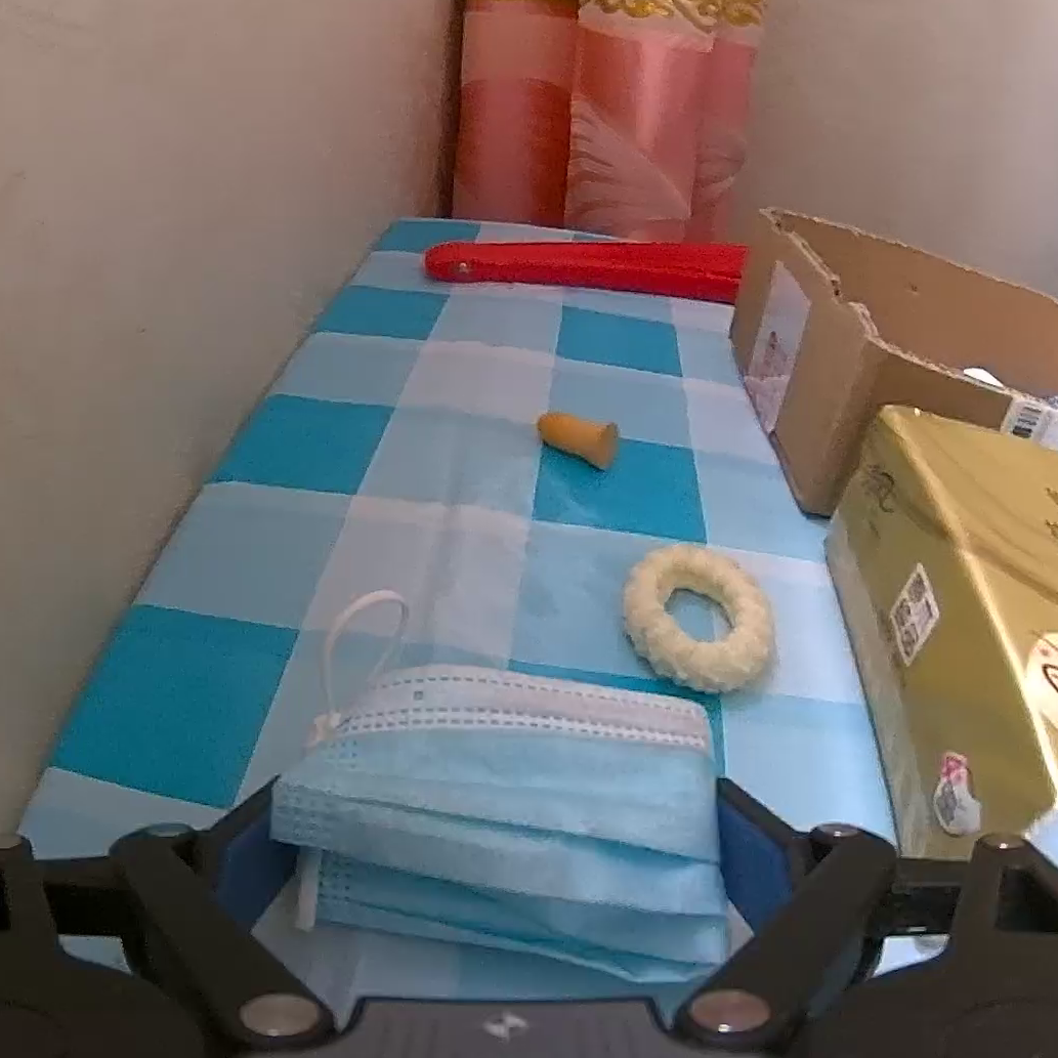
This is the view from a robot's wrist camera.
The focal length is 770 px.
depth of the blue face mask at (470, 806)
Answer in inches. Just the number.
5
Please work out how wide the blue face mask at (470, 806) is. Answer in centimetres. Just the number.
5
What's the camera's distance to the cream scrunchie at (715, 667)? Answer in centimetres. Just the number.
18
